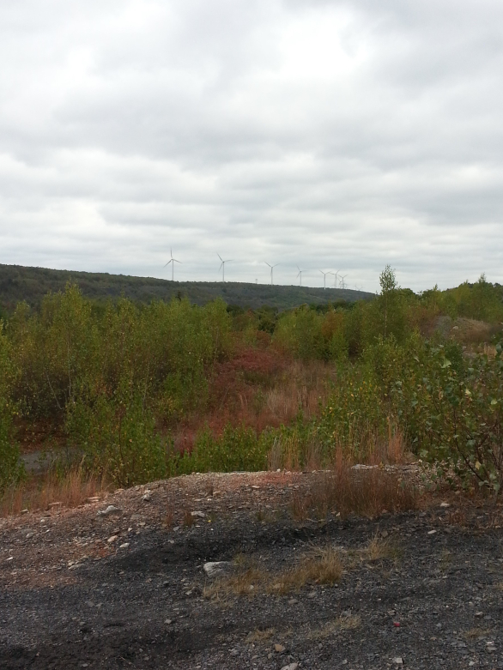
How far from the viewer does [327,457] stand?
26.8 feet

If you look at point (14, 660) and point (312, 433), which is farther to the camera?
point (312, 433)

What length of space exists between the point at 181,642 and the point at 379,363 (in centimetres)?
1369

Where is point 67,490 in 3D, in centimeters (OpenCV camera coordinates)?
(-209, 176, 772)

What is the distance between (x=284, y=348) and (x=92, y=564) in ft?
80.3

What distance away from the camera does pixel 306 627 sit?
150 inches

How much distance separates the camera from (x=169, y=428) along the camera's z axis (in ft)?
55.6

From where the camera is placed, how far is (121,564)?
514 centimetres

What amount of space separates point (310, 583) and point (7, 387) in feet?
41.2

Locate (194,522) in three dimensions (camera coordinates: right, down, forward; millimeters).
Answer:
(-492, 1627, 5859)

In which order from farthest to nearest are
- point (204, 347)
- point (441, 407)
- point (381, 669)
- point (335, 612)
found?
point (204, 347), point (441, 407), point (335, 612), point (381, 669)

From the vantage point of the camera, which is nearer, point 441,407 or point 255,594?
point 255,594

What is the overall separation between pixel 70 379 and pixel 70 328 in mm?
1386

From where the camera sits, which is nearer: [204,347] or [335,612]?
[335,612]

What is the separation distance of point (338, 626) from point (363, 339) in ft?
72.5

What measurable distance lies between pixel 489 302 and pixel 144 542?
29.2 metres

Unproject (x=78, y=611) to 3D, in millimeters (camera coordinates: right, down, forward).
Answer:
(-1108, 1773, 4367)

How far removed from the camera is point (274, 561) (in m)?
4.92

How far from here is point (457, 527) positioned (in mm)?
5218

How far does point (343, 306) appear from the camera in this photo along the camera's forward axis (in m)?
40.0

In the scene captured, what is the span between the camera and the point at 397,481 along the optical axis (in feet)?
20.3

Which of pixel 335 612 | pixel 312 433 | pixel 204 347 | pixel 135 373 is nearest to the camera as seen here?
pixel 335 612

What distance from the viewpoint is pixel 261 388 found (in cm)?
2392
